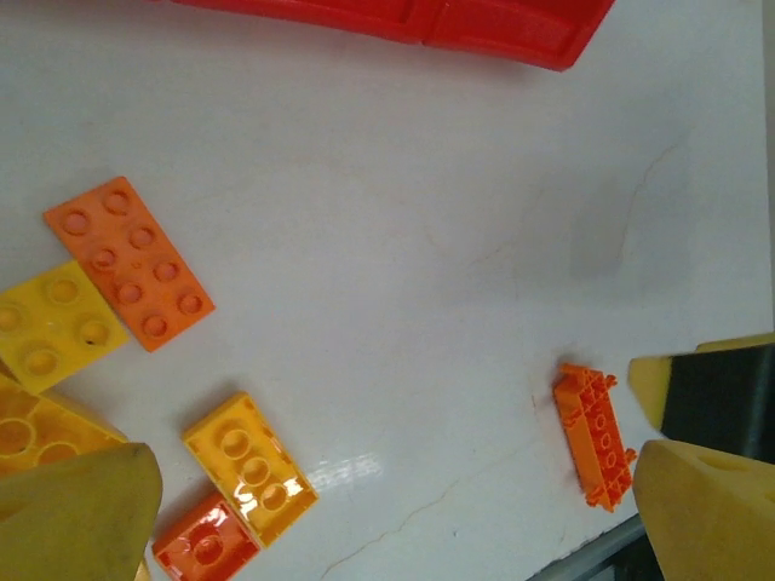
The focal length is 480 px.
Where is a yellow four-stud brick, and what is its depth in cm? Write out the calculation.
Position in the image: (49, 327)
Edge pixels: (25, 282), (78, 371)
Apparent span = sqrt((78 - 25)^2 + (371 - 282)^2) = 104 px
Real span ≈ 3.1 cm
Depth = focal length * real span / apparent span = 480 * 3.1 / 104 = 14.3 cm
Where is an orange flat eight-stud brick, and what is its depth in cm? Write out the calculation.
Position in the image: (127, 279)
Edge pixels: (82, 194), (180, 333)
Apparent span = sqrt((180 - 82)^2 + (333 - 194)^2) = 170 px
Real span ≈ 6.3 cm
Depth = focal length * real span / apparent span = 480 * 6.3 / 170 = 17.8 cm
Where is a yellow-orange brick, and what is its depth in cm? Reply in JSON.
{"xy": [251, 466], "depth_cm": 20.7}
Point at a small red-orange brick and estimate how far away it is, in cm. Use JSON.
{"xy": [206, 545], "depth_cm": 19.6}
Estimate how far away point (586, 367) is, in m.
0.358
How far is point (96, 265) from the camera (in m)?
0.173
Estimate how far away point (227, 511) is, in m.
0.201
